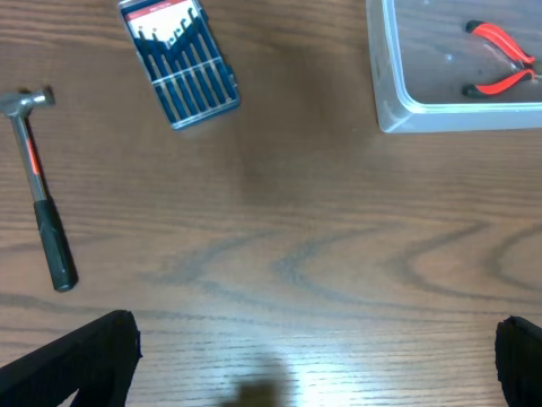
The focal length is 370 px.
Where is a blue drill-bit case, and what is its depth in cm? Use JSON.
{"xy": [189, 72], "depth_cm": 34.5}
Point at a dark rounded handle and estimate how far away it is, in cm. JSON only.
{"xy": [61, 265], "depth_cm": 31.5}
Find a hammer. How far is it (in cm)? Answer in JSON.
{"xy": [14, 103], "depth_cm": 32.8}
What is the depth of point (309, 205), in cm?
35.5
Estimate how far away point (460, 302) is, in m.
0.363
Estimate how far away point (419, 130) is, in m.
0.360
